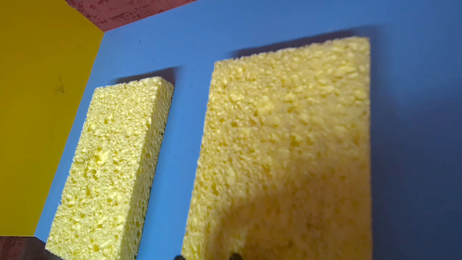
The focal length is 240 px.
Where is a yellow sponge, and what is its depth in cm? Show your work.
Pixel: (282, 197)
Edges: (191, 198), (370, 194)
Size in pixels = sqrt((370 - 191)^2 + (198 - 194)^2) = 179 px
Real size ≈ 7.2 cm
Distance = focal length * real size / size in pixels = 240 * 7.2 / 179 = 9.7 cm
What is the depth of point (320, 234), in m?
0.084
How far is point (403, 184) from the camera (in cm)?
9.1
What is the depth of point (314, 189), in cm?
9.0
